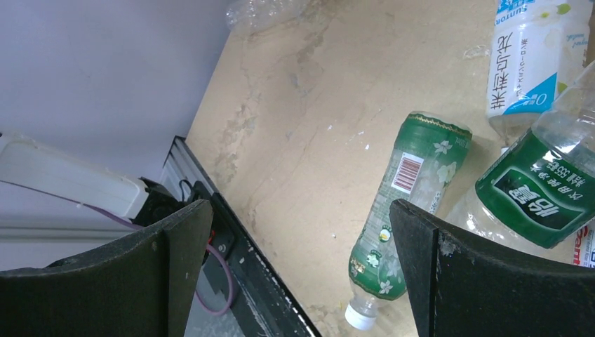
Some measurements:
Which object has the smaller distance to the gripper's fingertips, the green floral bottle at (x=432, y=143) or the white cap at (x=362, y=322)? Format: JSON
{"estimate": "green floral bottle"}
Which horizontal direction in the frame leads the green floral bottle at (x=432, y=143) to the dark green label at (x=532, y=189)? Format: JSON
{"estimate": "right"}
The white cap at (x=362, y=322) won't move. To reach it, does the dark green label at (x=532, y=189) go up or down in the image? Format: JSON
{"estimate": "down"}
